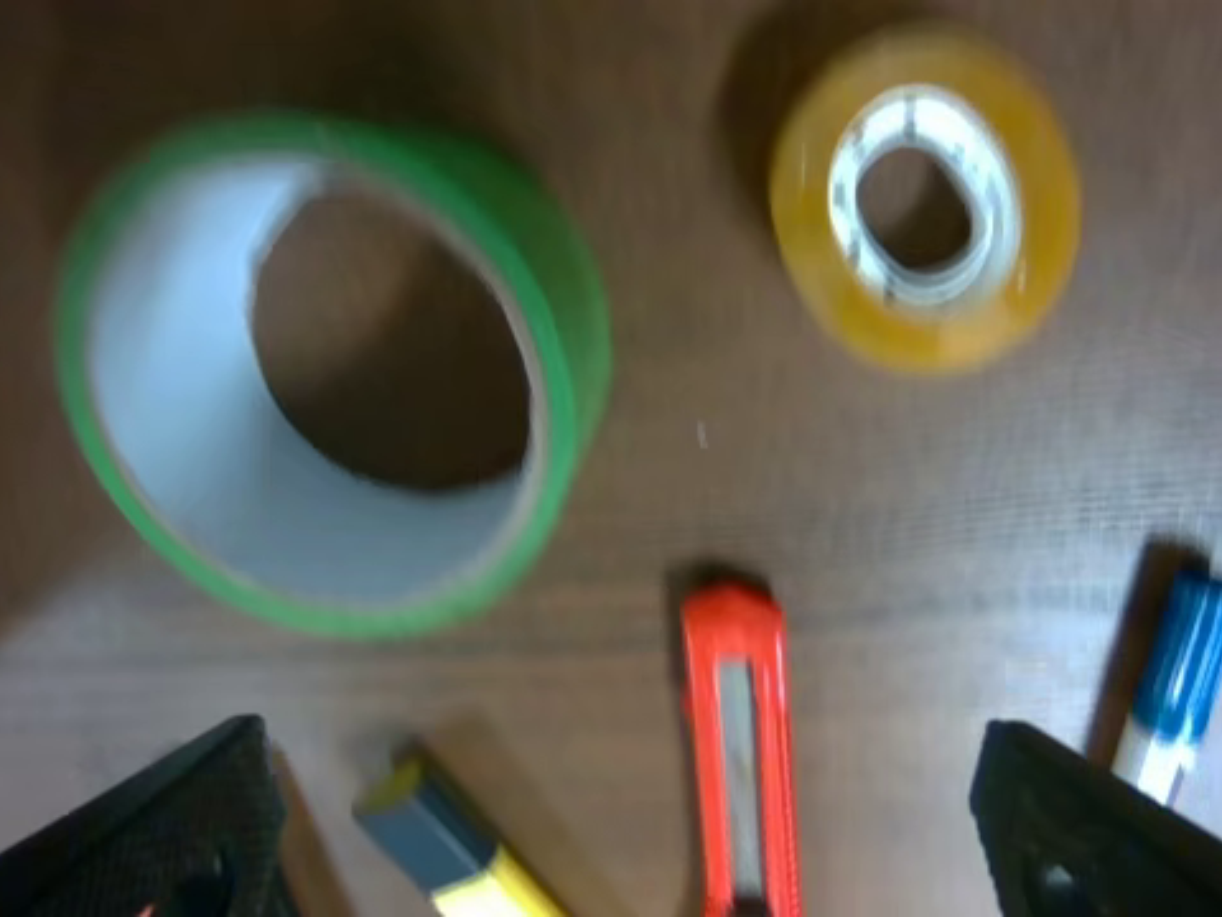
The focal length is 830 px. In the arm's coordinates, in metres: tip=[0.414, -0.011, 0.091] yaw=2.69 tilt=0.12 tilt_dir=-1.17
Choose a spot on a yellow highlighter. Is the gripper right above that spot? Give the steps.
Yellow highlighter: pixel (416, 813)
Spot straight below the gripper: (672, 458)
Error right in the image ≈ -0.064 m
Error up in the image ≈ -0.095 m
Image right, in the arm's axes = (cos(yaw), sin(yaw)) = (cos(2.69), sin(2.69)) = (-0.900, 0.436)
Image up, in the arm's axes = (-sin(yaw), cos(yaw)) = (-0.436, -0.900)
Move = error right · image right + error up · image up = -0.064 · (-0.900, 0.436) + (-0.095) · (-0.436, -0.900) = (0.099, 0.058) m
New position = tip + move = (0.414, -0.011) + (0.099, 0.058) = (0.513, 0.047) m
Distance to move = √(0.099² + 0.058²) = 0.115 m
Lined up (within 0.02 m)? 0.115 ≥ 0.02, so no
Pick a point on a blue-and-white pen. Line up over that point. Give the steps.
Blue-and-white pen: pixel (1167, 722)
Spot straight below the gripper: (672, 458)
Error right in the image ≈ 0.115 m
Error up in the image ≈ -0.055 m
Image right, in the arm's axes = (cos(yaw), sin(yaw)) = (cos(2.69), sin(2.69)) = (-0.900, 0.436)
Image up, in the arm's axes = (-sin(yaw), cos(yaw)) = (-0.436, -0.900)
Move = error right · image right + error up · image up = 0.115 · (-0.900, 0.436) + (-0.055) · (-0.436, -0.900) = (-0.080, 0.100) m
New position = tip + move = (0.414, -0.011) + (-0.080, 0.100) = (0.334, 0.089) m
Distance to move = √((-0.080)² + 0.100²) = 0.128 m
Already lined up (within 0.02 m)? 0.128 ≥ 0.02, so no
